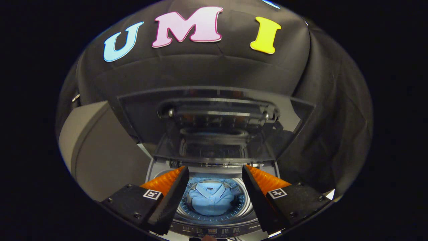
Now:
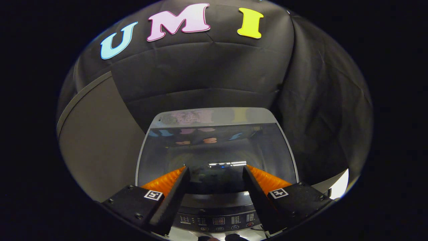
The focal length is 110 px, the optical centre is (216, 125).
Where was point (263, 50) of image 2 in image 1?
[274, 68]
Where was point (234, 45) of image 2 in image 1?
[245, 60]
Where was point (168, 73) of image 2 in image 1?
[172, 85]
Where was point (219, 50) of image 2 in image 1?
[228, 65]
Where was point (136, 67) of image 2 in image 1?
[139, 74]
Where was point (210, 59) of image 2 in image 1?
[218, 74]
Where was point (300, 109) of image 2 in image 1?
[300, 132]
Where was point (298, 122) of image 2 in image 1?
[296, 144]
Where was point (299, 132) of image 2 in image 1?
[296, 153]
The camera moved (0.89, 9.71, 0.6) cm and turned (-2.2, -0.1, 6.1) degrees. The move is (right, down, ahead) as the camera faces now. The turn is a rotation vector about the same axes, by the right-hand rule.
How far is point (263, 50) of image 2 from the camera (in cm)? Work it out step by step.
Same point in image 1: (274, 68)
Lens distortion: too large to triangulate
Depth by eye ≈ 47.7 cm
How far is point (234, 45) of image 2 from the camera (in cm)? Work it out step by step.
Same point in image 1: (245, 60)
Lens distortion: too large to triangulate
Depth by eye ≈ 45.3 cm
